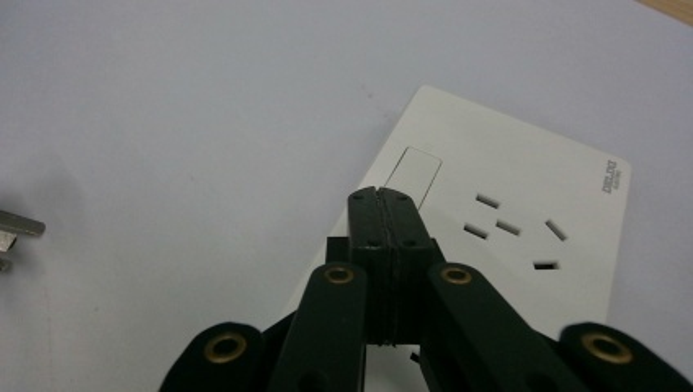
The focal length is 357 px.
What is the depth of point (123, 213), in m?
0.144
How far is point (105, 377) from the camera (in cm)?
11.5
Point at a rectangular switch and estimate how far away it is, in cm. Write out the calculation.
Location: (414, 173)
Opposite edges: (397, 164), (430, 184)
Apparent size = √((430 − 397)² + (184 − 164)²) = 39 px
Physical size ≈ 1.4 cm
Distance = focal length × physical size / apparent size = 357 × 1.4 / 39 = 12.8 cm
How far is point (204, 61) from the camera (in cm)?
18.9
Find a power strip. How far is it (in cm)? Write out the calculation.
Location: (523, 188)
Opposite edges: (372, 165), (615, 258)
Apparent size = √((615 − 372)² + (258 − 165)²) = 260 px
Physical size ≈ 8.4 cm
Distance = focal length × physical size / apparent size = 357 × 8.4 / 260 = 11.5 cm
